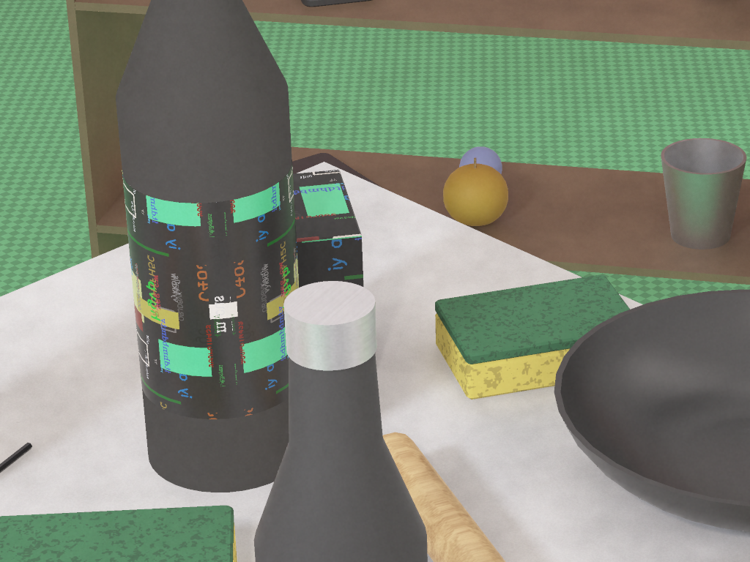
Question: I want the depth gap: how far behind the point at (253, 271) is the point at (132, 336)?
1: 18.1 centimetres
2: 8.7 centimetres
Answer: 1

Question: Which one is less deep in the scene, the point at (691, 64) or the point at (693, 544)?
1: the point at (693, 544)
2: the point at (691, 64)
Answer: 1

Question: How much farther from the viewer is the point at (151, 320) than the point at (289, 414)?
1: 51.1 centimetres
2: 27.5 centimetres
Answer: 2

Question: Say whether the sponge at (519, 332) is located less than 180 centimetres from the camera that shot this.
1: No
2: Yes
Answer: 2

